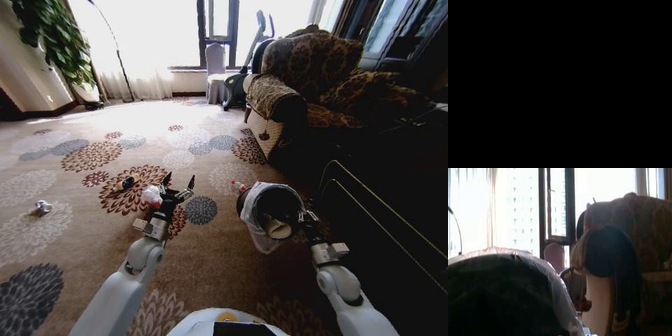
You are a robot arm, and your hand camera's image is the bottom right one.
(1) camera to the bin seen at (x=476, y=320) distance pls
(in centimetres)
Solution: 24.2 centimetres
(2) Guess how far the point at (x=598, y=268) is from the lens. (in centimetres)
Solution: 96.6 centimetres
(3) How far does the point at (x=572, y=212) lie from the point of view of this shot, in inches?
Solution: 143.8 inches
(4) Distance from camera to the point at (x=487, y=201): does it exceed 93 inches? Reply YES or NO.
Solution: YES
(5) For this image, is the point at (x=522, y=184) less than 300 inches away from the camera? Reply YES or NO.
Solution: YES
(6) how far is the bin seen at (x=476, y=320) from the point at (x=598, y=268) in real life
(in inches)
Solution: 31.1 inches
